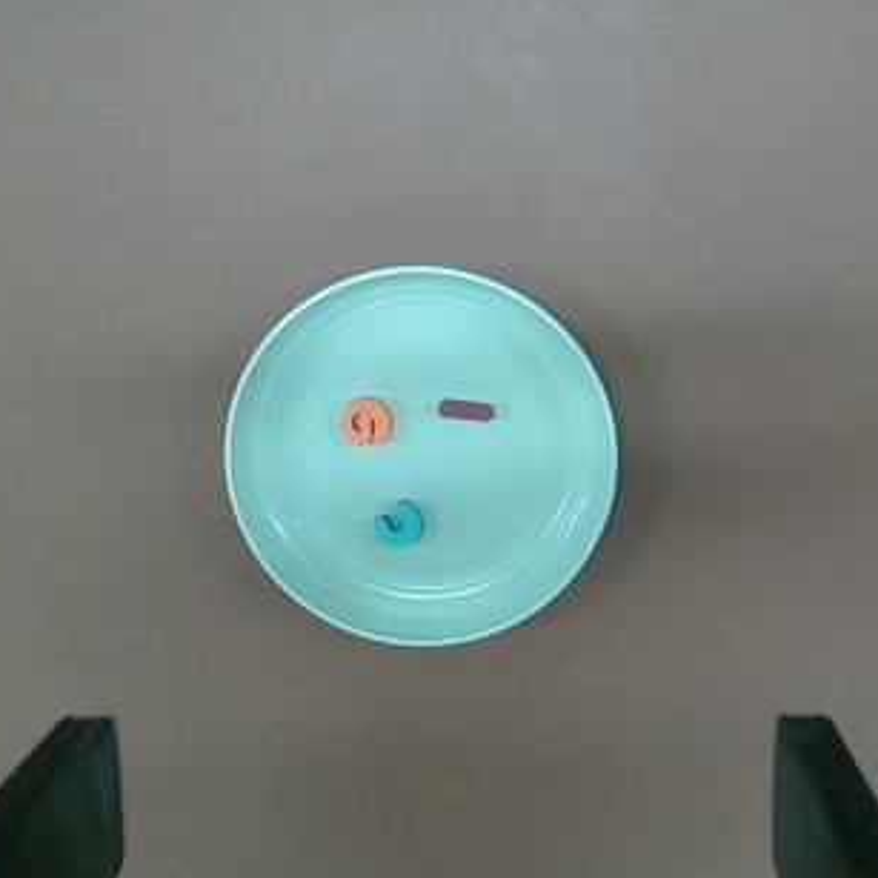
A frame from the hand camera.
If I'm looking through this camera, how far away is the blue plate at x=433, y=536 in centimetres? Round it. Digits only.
59

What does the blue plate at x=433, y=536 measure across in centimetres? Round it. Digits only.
20

